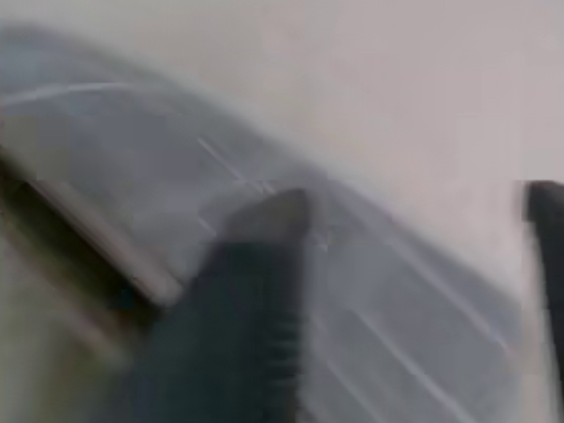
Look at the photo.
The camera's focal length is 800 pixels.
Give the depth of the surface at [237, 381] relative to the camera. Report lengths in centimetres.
About 6.5 cm
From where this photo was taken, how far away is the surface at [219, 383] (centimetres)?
About 6.5 cm
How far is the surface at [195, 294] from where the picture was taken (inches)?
About 2.9 in
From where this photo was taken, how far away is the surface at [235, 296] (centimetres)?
About 7.3 cm
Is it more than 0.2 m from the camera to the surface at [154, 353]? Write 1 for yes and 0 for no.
0
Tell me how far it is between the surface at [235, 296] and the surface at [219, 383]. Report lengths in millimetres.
About 10 mm
